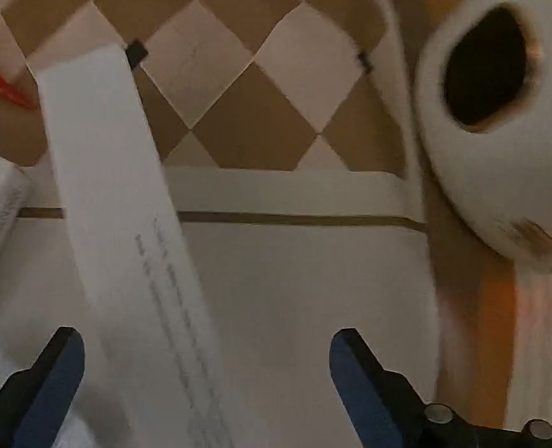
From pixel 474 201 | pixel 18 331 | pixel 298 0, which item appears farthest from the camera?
pixel 298 0

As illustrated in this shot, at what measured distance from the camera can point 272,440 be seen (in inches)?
5.68

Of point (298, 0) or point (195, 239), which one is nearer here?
point (195, 239)

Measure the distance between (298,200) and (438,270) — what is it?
0.075 m

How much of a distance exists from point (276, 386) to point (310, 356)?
0.060ft

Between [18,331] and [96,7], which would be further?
[96,7]

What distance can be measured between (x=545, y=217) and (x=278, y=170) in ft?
0.372

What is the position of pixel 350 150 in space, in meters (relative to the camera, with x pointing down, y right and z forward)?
(-0.033, 0.035, 0.177)

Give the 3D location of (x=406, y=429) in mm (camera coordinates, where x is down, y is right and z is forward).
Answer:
(41, 28, 69)

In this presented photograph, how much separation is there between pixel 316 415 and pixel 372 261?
7.0 centimetres

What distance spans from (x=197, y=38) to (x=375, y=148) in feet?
0.329

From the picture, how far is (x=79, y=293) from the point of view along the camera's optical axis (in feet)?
0.462

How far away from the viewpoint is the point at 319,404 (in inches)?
5.96

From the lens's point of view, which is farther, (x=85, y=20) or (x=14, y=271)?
(x=85, y=20)

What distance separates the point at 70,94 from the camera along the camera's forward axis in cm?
12.0

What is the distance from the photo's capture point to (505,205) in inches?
5.49

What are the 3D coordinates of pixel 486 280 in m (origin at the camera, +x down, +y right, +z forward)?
(0.028, 0.108, 0.177)

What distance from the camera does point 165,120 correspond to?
0.163 meters

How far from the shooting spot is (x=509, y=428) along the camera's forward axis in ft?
0.544

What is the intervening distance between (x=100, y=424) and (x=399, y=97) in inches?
8.15

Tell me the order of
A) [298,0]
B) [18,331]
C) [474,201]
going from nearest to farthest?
[18,331] < [474,201] < [298,0]

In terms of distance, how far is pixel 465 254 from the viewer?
0.178 meters

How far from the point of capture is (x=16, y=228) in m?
0.140
